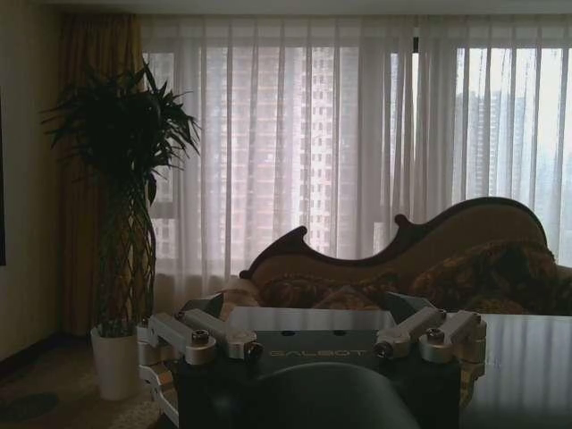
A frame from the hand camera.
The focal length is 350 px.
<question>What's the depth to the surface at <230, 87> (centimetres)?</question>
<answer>249.2</answer>
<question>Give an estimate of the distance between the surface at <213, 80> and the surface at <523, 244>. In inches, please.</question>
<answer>84.9</answer>
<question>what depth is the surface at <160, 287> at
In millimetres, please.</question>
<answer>2586</answer>
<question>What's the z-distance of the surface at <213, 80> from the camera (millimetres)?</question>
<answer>2500</answer>
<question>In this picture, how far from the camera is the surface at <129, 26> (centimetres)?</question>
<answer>235.5</answer>
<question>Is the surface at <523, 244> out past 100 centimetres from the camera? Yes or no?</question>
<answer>Yes</answer>
